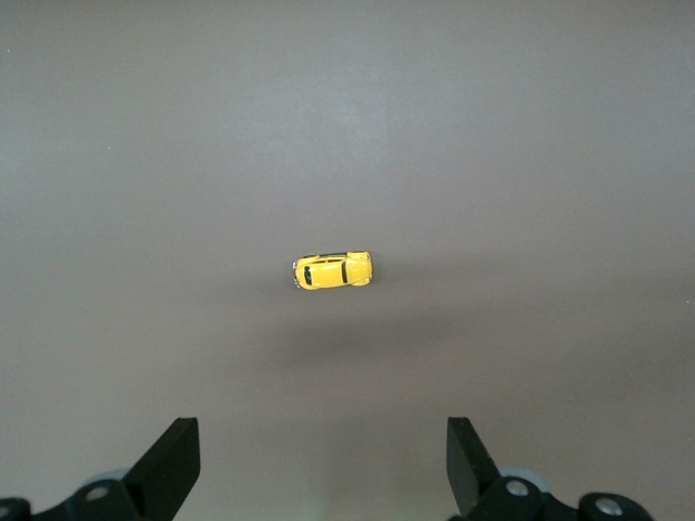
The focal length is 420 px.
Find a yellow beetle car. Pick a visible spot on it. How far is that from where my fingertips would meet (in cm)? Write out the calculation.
Where the fingertips would meet: at (324, 424), depth ~ 16.4 cm
Yellow beetle car: at (329, 270), depth ~ 56.8 cm
Forward = object depth - fingertip depth = 56.8 - 16.4 = 40.4 cm
Right of the fingertips ~ -1.8 cm
Down from the fingertips ~ -5.5 cm
Straight-line distance = sqrt(forward**2 + right**2 + down**2) = sqrt(40.4**2 + (-1.8)**2 + (-5.5)**2) = 40.8 cm
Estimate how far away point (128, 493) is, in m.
0.112
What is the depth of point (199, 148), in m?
0.569
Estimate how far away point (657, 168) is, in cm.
56.5
